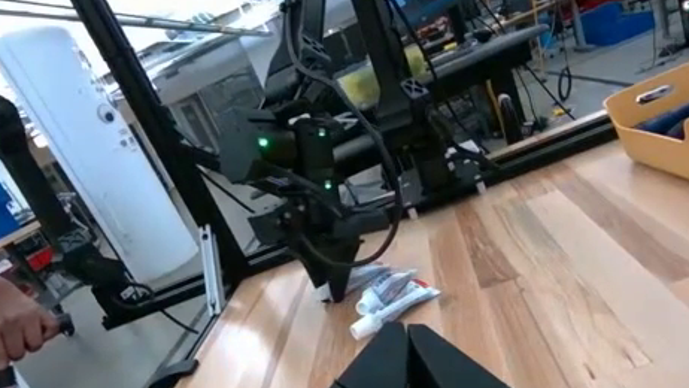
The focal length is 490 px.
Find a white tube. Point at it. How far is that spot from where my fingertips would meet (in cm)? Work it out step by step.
Where the fingertips would meet: at (406, 344), depth ≈ 10.9 cm
White tube: at (424, 293), depth ≈ 49.8 cm
Ahead = object depth - fingertip depth = 49.8 - 10.9 = 38.9 cm
Right of the fingertips ≈ 5.6 cm
Down from the fingertips ≈ 1.4 cm
Straight-line distance = sqrt(ahead^2 + right^2 + down^2) = sqrt(38.9^2 + 5.6^2 + 1.4^2) = 39.3 cm
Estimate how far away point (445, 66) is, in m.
1.175
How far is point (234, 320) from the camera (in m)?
0.674
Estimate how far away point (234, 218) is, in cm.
82.0
